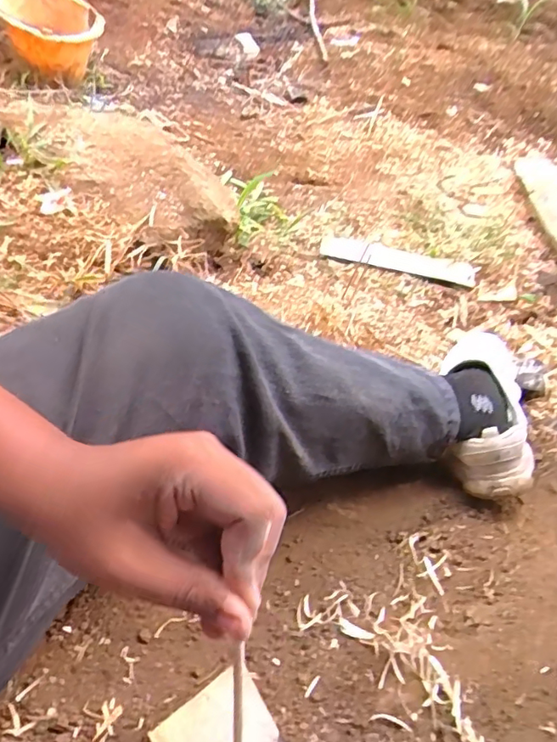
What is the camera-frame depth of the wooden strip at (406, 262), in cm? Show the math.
Edge pixels: (320, 244), (475, 276)
Real span across the line of sight: about 35.8 cm
Span in the image = sqrt((475 - 320)^2 + (276 - 244)^2) = 158 px
Focal length: about 540 px
Depth = focal length * real span / span in the image = 540 * 35.8 / 158 = 122.4 cm
